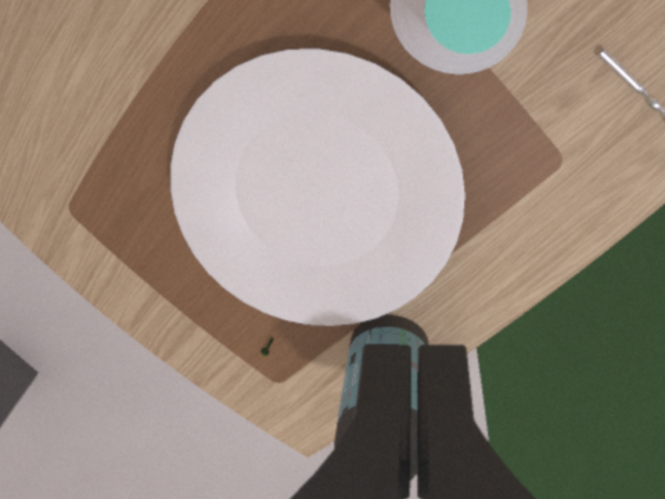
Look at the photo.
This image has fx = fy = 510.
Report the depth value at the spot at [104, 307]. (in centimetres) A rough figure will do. 42 cm
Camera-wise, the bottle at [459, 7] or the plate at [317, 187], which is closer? the bottle
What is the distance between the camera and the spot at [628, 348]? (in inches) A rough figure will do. 25 in
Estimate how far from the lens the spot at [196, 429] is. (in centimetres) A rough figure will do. 179 cm
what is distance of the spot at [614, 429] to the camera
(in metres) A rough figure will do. 0.57 m
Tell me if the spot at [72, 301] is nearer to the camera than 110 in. yes
